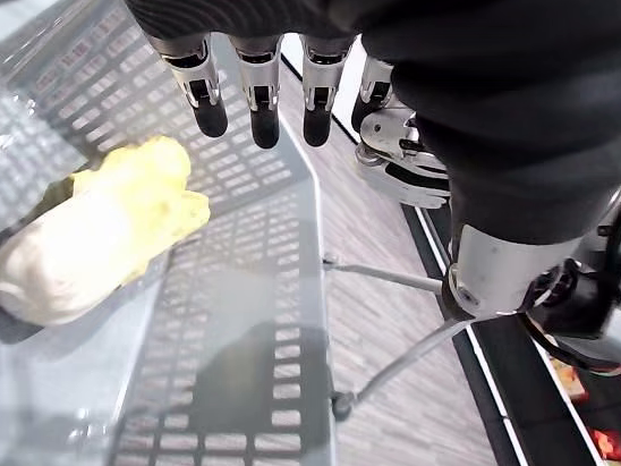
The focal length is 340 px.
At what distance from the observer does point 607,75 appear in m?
0.075

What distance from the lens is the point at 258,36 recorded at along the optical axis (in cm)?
12.6

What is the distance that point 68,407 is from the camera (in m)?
0.271

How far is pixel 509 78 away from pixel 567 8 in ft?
0.061

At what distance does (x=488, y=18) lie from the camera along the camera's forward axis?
0.070 metres

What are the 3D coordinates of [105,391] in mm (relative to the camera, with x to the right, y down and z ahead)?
(-181, 140, 298)

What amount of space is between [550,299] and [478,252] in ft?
0.398

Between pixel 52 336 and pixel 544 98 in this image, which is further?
pixel 52 336

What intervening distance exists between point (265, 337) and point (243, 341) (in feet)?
0.074

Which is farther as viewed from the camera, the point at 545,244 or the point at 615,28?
the point at 545,244

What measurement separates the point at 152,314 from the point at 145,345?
0.107 feet

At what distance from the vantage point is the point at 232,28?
0.397 ft

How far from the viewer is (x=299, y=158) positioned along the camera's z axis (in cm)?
37.6

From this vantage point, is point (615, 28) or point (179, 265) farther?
point (179, 265)

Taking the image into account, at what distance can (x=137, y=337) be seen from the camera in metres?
0.338

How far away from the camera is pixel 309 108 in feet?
0.657

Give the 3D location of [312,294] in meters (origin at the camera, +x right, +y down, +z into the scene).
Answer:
(0.001, 0.053, 0.299)
